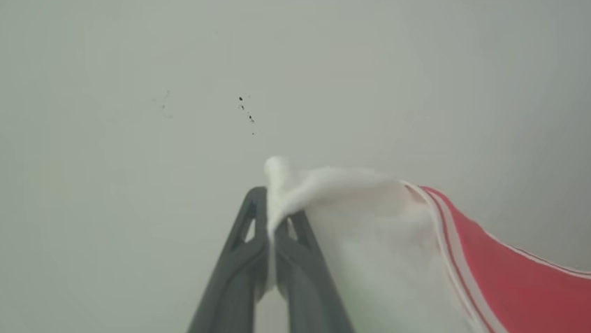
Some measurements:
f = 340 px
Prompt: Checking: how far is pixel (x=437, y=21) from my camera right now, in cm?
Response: I'd estimate 50.5 centimeters.

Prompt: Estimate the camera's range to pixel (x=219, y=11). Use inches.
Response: The camera is 17.7 inches from pixel (x=219, y=11).

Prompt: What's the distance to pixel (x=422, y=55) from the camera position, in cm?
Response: 51.0 centimeters from the camera.

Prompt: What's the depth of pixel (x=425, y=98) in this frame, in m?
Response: It's roughly 0.519 meters from the lens.

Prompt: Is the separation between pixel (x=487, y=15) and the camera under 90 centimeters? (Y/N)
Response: Y

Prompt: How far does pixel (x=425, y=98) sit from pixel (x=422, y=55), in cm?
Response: My estimate is 6.4 centimeters.

